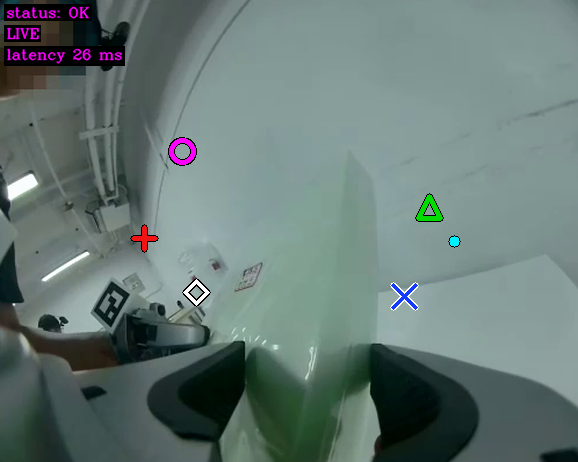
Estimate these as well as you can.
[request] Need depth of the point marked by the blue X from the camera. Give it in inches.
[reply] 15.6
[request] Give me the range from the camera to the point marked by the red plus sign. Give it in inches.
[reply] 133.7
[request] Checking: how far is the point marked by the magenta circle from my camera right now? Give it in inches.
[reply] 47.8
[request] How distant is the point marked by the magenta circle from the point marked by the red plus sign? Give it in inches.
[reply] 131.7
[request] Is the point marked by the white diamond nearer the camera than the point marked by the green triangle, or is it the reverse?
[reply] point marked by the green triangle
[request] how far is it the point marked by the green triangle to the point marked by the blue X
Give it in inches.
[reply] 12.4
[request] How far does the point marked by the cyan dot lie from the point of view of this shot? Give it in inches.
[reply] 18.0
